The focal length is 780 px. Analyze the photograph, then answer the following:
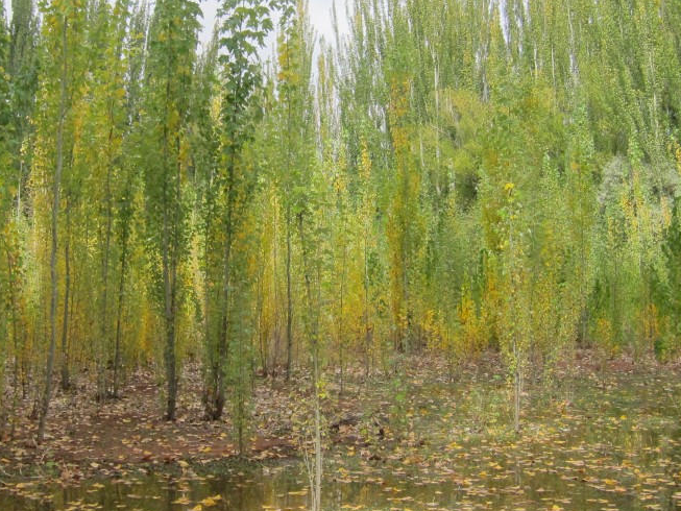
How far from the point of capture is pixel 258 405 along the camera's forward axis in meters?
11.9

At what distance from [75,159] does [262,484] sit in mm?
5493

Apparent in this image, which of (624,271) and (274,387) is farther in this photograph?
(624,271)

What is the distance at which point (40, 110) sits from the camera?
33.2 feet

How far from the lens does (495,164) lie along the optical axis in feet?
42.9

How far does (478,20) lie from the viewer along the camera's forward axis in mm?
32308

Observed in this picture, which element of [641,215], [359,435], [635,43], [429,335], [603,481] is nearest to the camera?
[603,481]

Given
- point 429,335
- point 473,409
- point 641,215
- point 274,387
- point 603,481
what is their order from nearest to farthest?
point 603,481, point 473,409, point 274,387, point 429,335, point 641,215

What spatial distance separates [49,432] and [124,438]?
36.5 inches

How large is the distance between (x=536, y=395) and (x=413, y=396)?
207 cm

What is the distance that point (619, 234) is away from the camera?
19.5 metres

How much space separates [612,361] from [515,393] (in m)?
10.1

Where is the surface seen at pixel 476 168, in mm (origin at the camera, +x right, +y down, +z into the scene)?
(4765, -3075, 27421)

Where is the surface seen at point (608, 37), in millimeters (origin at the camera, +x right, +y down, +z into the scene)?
(10007, -8170, 28974)

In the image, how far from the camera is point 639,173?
26.0 m

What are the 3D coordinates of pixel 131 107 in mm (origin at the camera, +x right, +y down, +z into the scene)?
(-7505, -5309, 27626)

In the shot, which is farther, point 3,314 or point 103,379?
point 103,379

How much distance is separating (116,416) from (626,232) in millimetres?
17524

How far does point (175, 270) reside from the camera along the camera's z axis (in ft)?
35.2

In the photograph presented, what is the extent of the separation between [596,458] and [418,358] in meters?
11.0

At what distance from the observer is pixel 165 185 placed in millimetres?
10187

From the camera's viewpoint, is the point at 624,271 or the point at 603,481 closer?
the point at 603,481

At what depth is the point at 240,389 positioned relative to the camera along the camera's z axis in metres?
8.17
